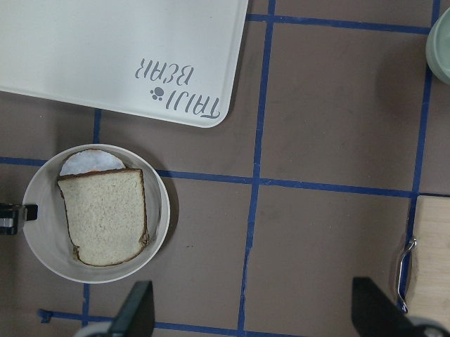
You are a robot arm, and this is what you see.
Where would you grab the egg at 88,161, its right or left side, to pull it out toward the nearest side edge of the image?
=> Left
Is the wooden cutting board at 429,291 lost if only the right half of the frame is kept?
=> No
